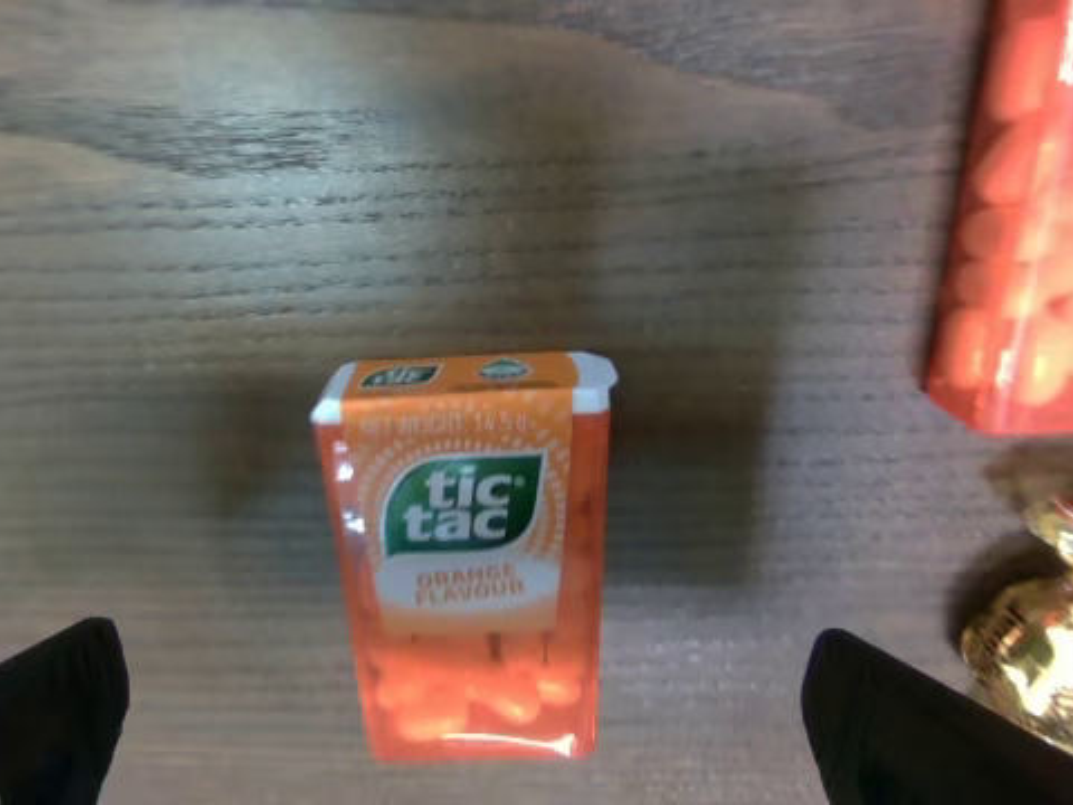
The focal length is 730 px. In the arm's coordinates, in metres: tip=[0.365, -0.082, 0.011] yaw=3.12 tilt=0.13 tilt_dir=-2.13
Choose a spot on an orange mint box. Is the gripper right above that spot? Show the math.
Orange mint box: pixel (466, 569)
Going straight down, the gripper lands at: (451, 637)
Offset right in the image ≈ 0.002 m
Offset up in the image ≈ 0.012 m
Image right, in the arm's axes = (cos(yaw), sin(yaw)) = (cos(3.12), sin(3.12)) = (-1.000, 0.022)
Image up, in the arm's axes = (-sin(yaw), cos(yaw)) = (-0.022, -1.000)
Move = offset right × image right + offset up × image up = 0.002 × (-1.000, 0.022) + 0.012 × (-0.022, -1.000) = (-0.002, -0.012) m
Goal = tip + move = (0.365, -0.082) + (-0.002, -0.012) = (0.363, -0.094) m
Distance to move = √((-0.002)² + (-0.012)²) = 0.012 m
Lined up (within 0.02 m)? 0.012 < 0.02, so yes
